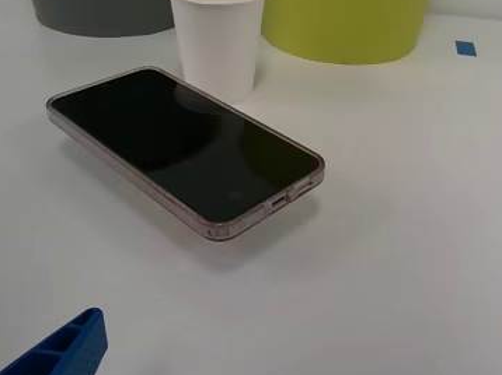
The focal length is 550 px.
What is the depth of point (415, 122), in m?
0.415
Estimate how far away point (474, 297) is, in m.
0.270
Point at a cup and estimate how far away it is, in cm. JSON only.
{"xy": [215, 34], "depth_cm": 37.5}
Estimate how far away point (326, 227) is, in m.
0.307
